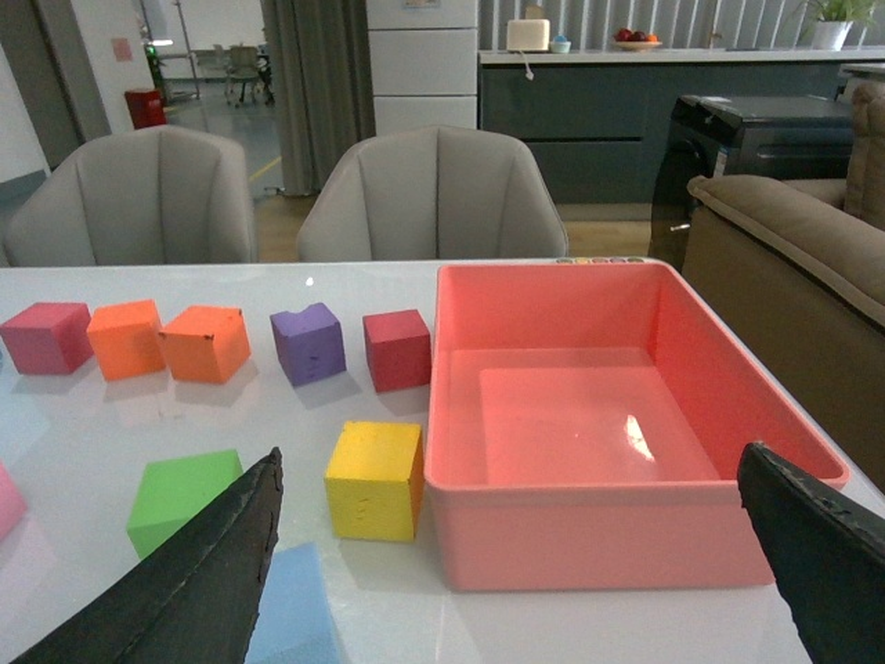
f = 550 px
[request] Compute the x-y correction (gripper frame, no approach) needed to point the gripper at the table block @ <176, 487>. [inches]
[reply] left 7.4 inches and down 7.9 inches
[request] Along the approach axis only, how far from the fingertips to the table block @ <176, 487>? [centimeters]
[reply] 19.1 centimeters
